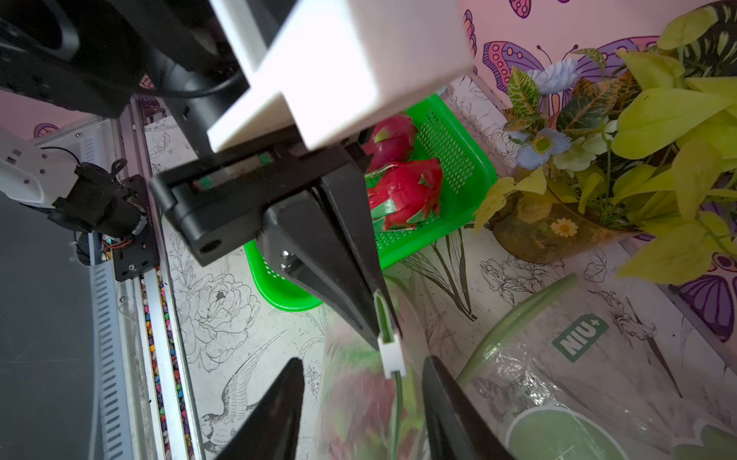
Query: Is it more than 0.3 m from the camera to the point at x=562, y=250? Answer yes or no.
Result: yes
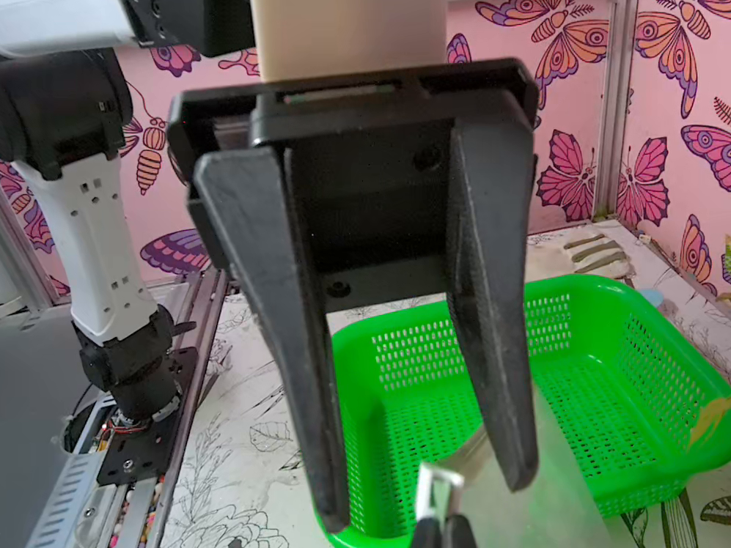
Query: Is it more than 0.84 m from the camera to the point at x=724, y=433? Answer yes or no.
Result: no
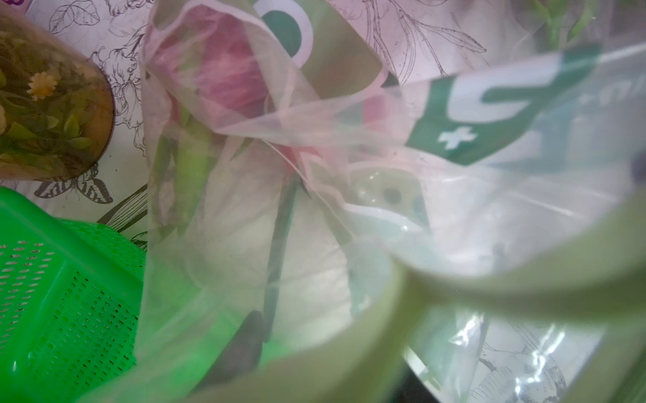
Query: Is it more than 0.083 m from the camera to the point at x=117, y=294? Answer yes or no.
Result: yes
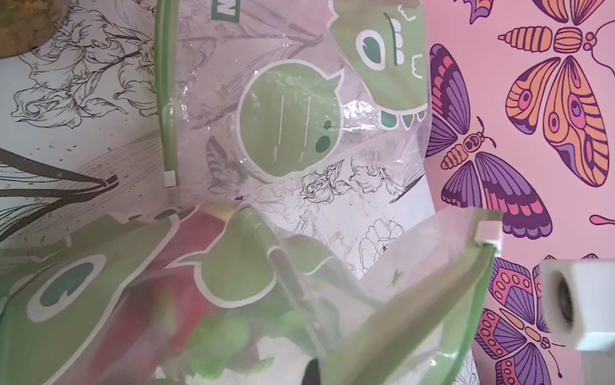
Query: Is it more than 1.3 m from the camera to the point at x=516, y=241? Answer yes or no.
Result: no
